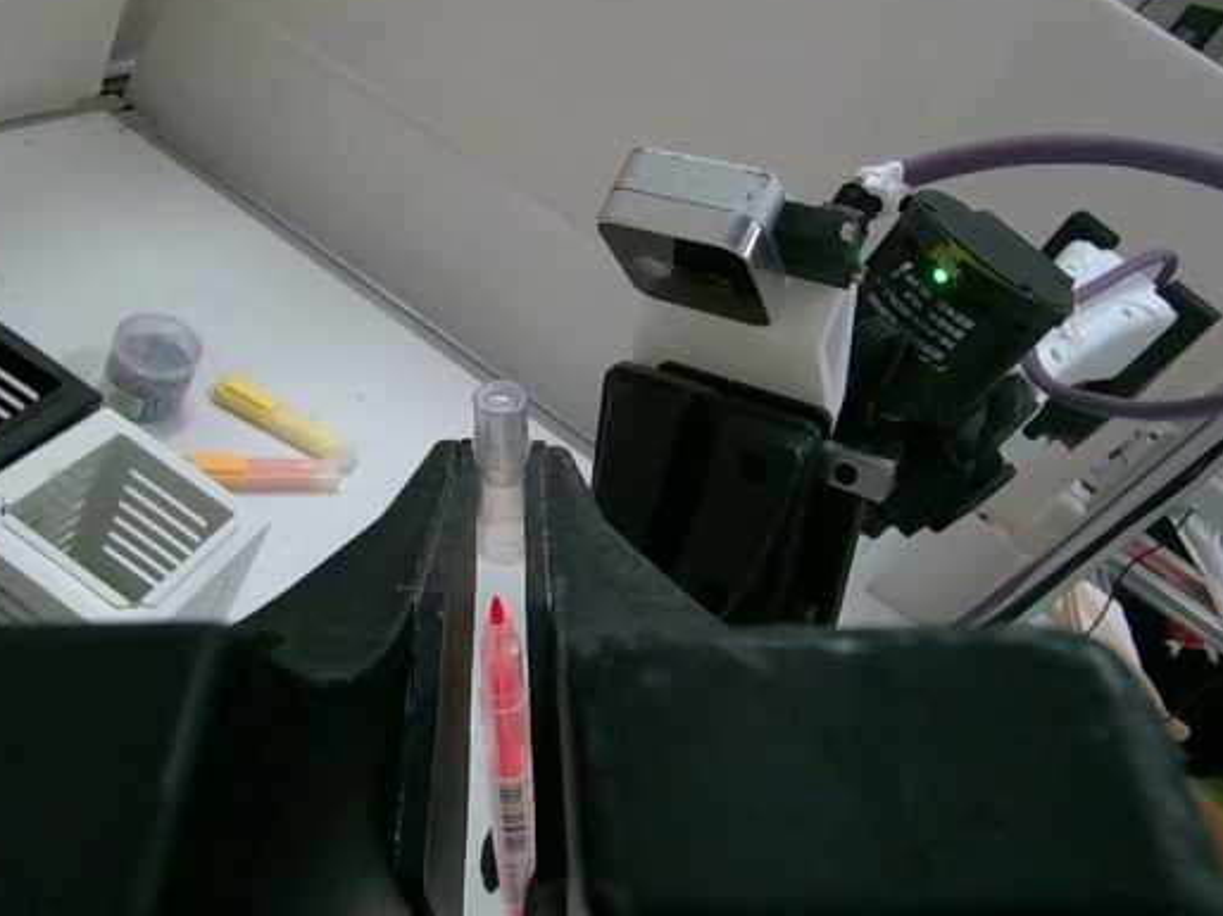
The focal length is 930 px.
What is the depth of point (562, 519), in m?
0.107
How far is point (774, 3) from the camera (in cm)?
74.9
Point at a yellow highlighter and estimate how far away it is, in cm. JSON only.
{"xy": [243, 398], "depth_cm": 70.1}
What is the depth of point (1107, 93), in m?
0.689
